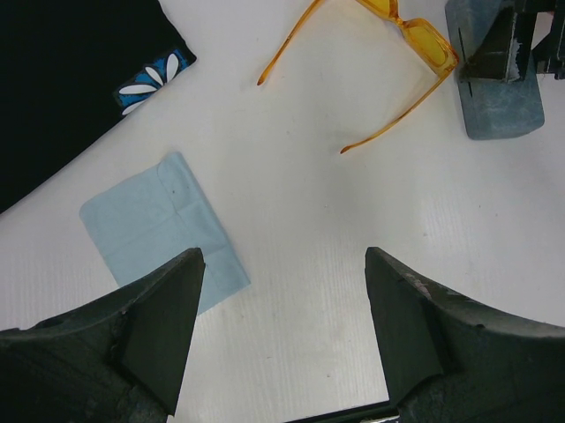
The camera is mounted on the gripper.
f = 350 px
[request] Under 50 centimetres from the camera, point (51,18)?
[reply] yes
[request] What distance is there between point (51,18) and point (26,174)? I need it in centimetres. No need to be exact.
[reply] 14 centimetres
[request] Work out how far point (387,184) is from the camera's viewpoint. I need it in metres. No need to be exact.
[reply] 0.35 metres
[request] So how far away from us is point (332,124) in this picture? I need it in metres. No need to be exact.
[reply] 0.34 metres
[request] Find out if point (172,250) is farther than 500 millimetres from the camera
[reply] no
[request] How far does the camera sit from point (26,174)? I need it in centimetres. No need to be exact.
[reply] 29 centimetres
